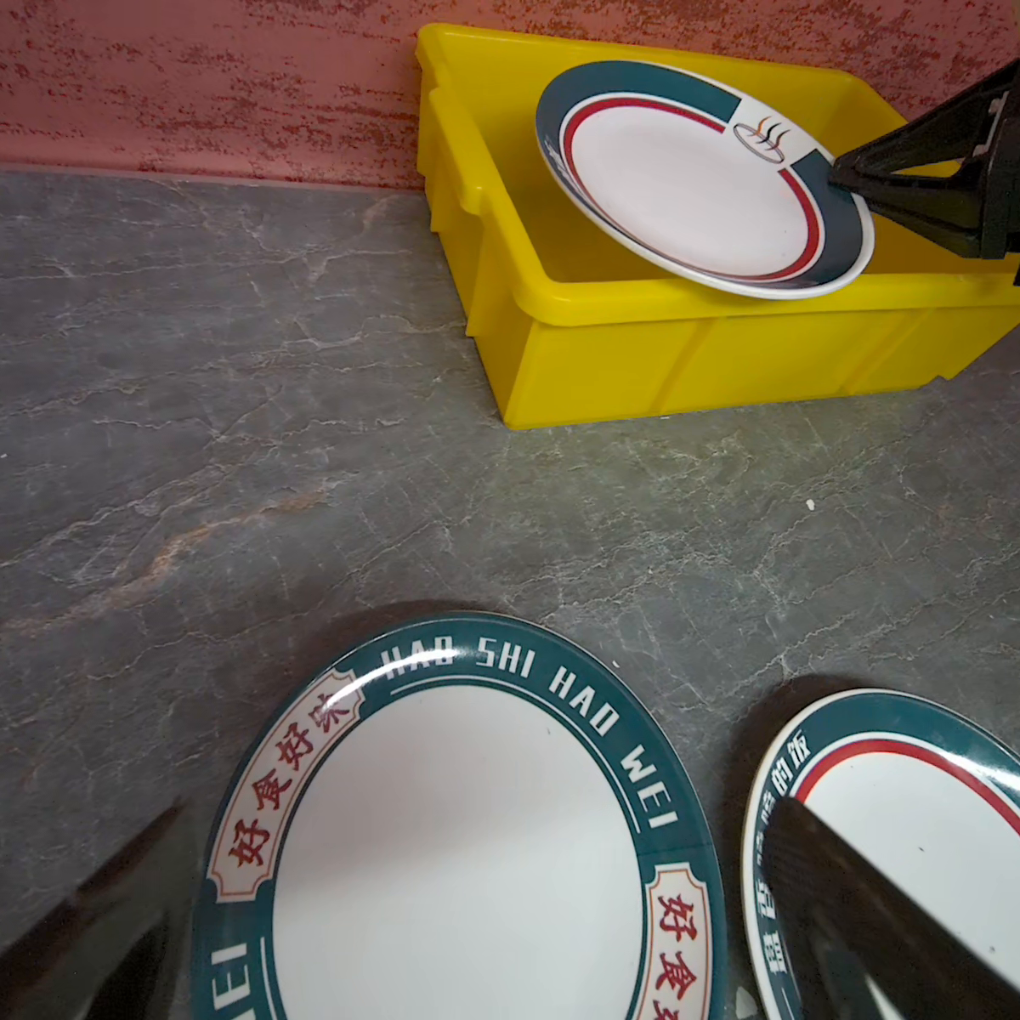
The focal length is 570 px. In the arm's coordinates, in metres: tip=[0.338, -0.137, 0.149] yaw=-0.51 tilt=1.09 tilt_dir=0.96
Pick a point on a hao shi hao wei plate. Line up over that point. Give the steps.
Hao shi hao wei plate: pixel (462, 852)
Spot straight below the gripper: (410, 888)
Error right in the picture ~ 0.019 m
Error up in the picture ~ 0.011 m
Picture right, in the arm's axes = (cos(yaw), sin(yaw)) = (cos(-0.51), sin(-0.51)) = (0.873, -0.488)
Picture up, in the arm's axes = (-sin(yaw), cos(yaw)) = (0.488, 0.873)
Move = error right * picture right + error up * picture up = 0.019 * (0.873, -0.488) + 0.011 * (0.488, 0.873) = (0.022, 0.000) m
Goal = tip + move = (0.338, -0.137) + (0.022, 0.000) = (0.360, -0.137) m
Distance to move = sqrt(0.022**2 + 0.000**2) = 0.022 m
Lined up already (within 0.02 m)? 0.022 >= 0.02, so no
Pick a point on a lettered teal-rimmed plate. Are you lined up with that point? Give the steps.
Lettered teal-rimmed plate: pixel (909, 780)
Spot straight below the gripper: (410, 888)
Error right in the picture ~ 0.222 m
Error up in the picture ~ 0.040 m
Picture right, in the arm's axes = (cos(yaw), sin(yaw)) = (cos(-0.51), sin(-0.51)) = (0.873, -0.488)
Picture up, in the arm's axes = (-sin(yaw), cos(yaw)) = (0.488, 0.873)
Move = error right * picture right + error up * picture up = 0.222 * (0.873, -0.488) + 0.040 * (0.488, 0.873) = (0.213, -0.073) m
Goal = tip + move = (0.338, -0.137) + (0.213, -0.073) = (0.551, -0.210) m
Distance to move = sqrt(0.213**2 + (-0.073)**2) = 0.225 m
Lined up (within 0.02 m)? 0.225 >= 0.02, so no
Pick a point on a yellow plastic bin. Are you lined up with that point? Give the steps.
Yellow plastic bin: pixel (603, 337)
Spot straight below the gripper: (410, 888)
Error right in the picture ~ 0.073 m
Error up in the picture ~ 0.211 m
Picture right, in the arm's axes = (cos(yaw), sin(yaw)) = (cos(-0.51), sin(-0.51)) = (0.873, -0.488)
Picture up, in the arm's axes = (-sin(yaw), cos(yaw)) = (0.488, 0.873)
Move = error right * picture right + error up * picture up = 0.073 * (0.873, -0.488) + 0.211 * (0.488, 0.873) = (0.167, 0.149) m
Goal = tip + move = (0.338, -0.137) + (0.167, 0.149) = (0.505, 0.012) m
Distance to move = sqrt(0.167**2 + 0.149**2) = 0.224 m
Lined up (within 0.02 m)? 0.224 >= 0.02, so no
